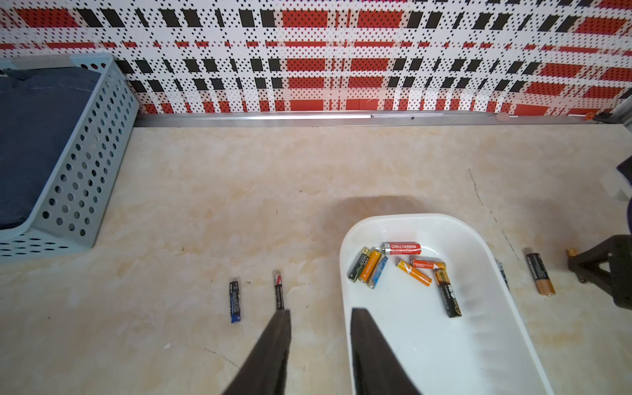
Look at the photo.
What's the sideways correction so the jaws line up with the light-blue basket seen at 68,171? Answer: I'd say 11.9 inches to the left.
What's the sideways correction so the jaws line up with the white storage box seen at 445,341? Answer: I'd say 5.7 inches to the right.
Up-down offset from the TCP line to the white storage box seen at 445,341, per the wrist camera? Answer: Looks like 6.6 inches down.
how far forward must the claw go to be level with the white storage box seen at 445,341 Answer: About 3.7 inches.
